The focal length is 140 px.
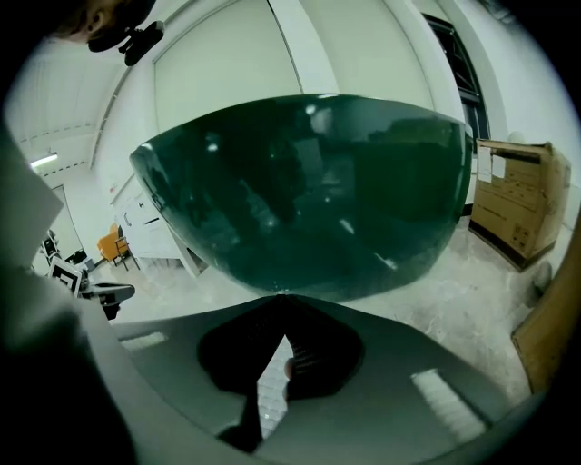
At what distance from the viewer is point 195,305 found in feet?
1.82

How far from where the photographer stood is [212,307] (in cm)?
53.6

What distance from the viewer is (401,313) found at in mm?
326

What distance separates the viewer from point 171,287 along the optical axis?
0.72 metres

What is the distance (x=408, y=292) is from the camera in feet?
1.24

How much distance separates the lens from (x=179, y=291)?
67.0 centimetres

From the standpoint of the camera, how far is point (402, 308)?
340mm

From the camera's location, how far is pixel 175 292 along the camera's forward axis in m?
0.67
